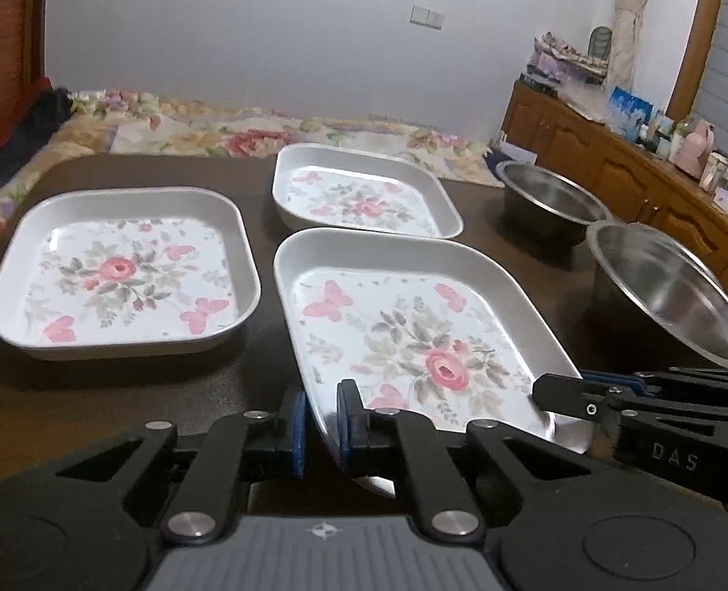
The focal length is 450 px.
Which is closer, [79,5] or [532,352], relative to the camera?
[532,352]

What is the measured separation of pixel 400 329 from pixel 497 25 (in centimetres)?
232.1

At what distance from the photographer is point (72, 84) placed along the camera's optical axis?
1645 mm

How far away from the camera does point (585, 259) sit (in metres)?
0.413

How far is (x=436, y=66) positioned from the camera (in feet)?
6.673

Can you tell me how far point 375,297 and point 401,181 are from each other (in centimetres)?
22.3

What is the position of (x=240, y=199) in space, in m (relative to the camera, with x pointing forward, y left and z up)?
(0.344, 0.099, 0.077)

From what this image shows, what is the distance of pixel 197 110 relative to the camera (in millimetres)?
1256

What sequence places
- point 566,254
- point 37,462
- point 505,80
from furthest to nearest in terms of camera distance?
point 505,80 → point 566,254 → point 37,462

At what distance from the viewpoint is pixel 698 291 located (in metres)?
0.314

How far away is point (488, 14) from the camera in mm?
1883

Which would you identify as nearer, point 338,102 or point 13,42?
point 13,42

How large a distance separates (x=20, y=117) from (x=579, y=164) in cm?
203.1

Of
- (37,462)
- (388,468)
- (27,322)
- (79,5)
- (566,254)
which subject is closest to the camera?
(388,468)

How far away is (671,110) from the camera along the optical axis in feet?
5.101

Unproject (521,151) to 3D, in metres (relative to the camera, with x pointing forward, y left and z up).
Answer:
(2.063, -0.803, 0.715)

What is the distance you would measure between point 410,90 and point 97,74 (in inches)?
61.85

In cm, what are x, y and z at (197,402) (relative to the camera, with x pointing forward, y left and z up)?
(18.6, 7.4, -4.8)

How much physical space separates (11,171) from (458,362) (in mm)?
928

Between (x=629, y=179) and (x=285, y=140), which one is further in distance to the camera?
(x=629, y=179)

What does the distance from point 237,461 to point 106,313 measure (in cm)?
17.1

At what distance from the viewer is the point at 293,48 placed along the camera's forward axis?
1.844 meters

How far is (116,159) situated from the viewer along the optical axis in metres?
0.359
